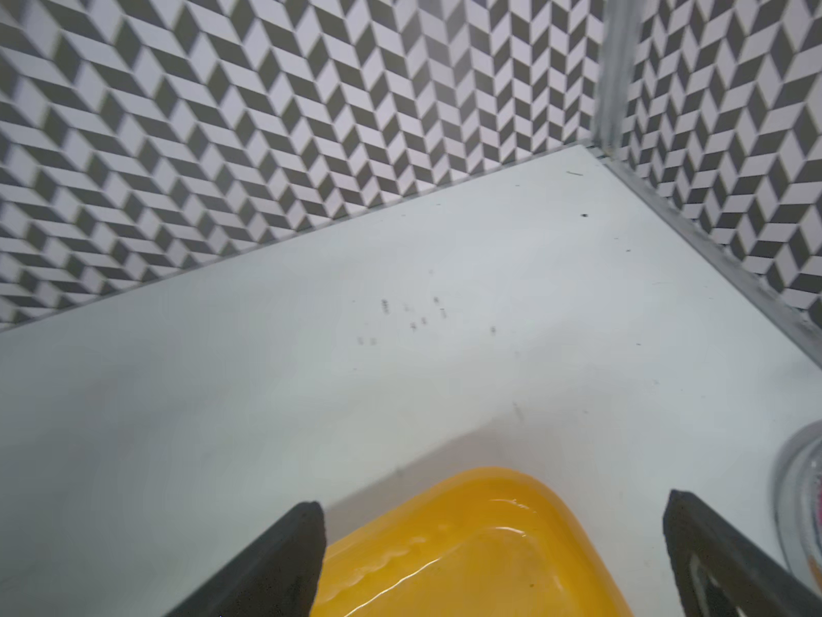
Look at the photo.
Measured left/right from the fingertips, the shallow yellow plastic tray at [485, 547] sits 1.0 cm to the right.
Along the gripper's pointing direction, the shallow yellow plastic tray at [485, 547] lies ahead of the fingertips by 7.3 cm.
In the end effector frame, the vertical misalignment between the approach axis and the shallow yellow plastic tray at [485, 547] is 13.1 cm down.
